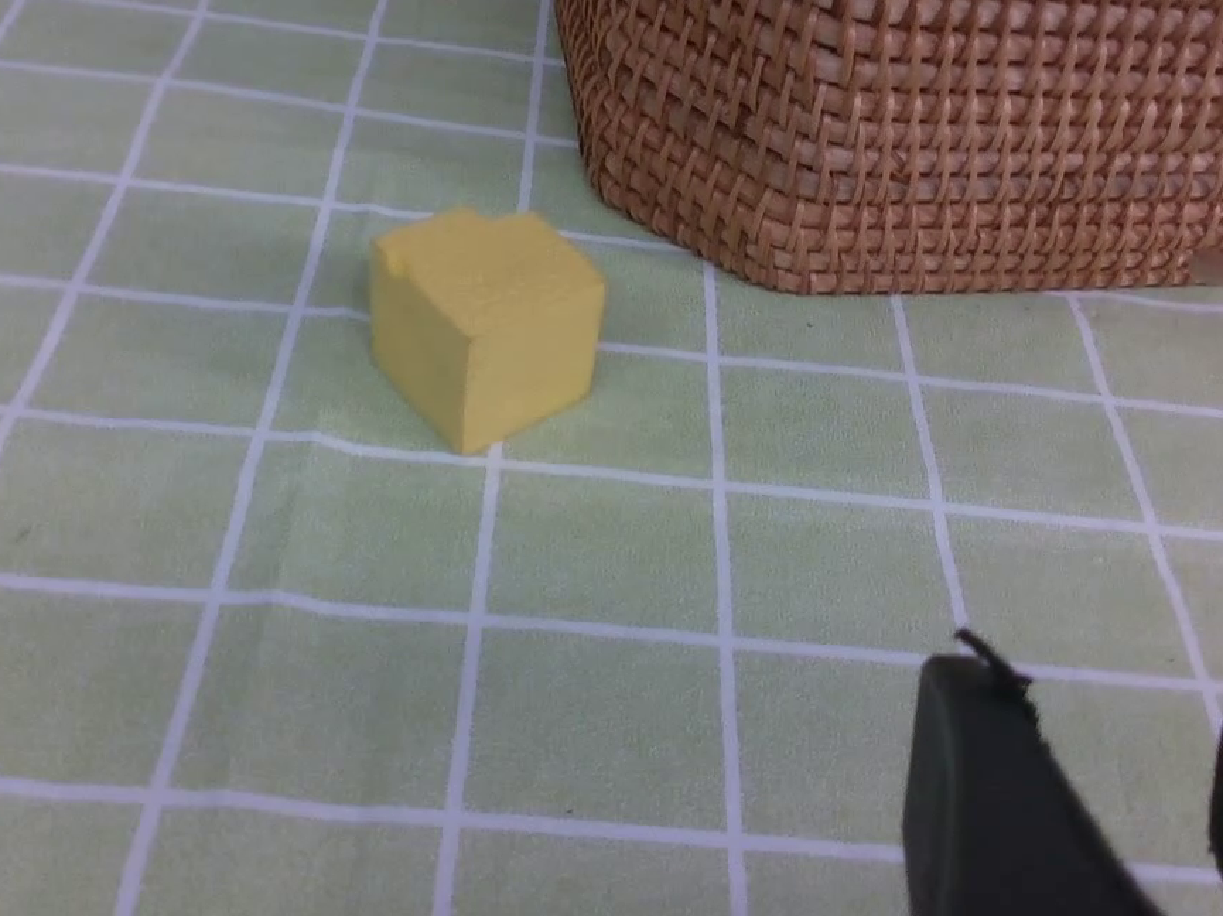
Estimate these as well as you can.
The yellow cube is how far from the camera in millimetres?
Approximately 247 mm
Would you say the yellow cube is wider than 24 mm? Write 1 for yes and 0 for no.
1
